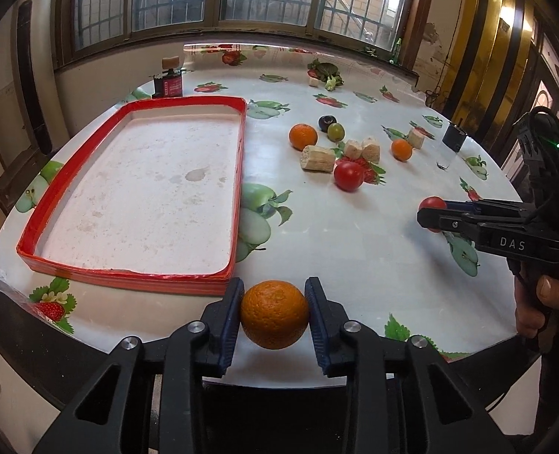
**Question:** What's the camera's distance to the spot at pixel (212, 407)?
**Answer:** 92 mm

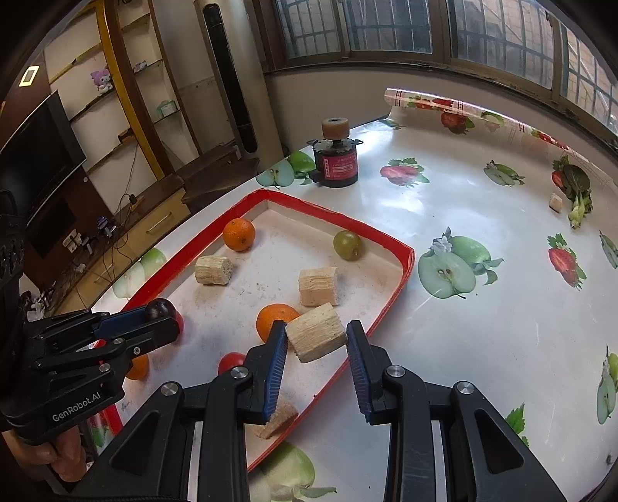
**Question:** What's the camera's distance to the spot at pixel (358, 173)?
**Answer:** 325 mm

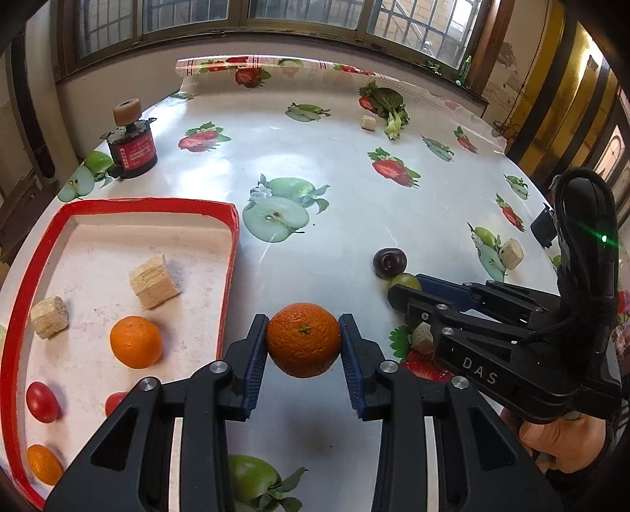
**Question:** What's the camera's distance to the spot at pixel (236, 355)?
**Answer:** 87 mm

